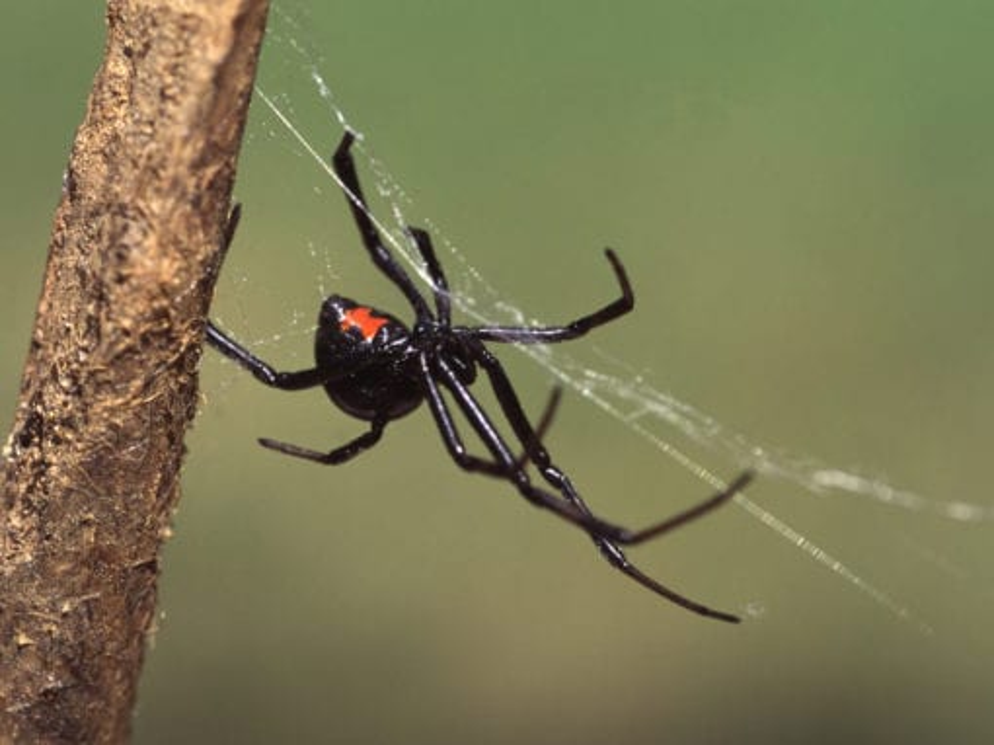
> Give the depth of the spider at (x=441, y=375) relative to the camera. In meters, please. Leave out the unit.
0.130
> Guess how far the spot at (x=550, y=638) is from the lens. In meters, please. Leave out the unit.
0.174
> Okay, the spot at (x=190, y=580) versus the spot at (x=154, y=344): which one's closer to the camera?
spot at (x=154, y=344)
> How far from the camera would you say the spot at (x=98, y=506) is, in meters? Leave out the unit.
0.105
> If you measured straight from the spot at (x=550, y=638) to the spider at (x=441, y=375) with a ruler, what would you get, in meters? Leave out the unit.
0.051
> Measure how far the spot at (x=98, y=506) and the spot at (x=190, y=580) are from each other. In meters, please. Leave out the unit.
0.072
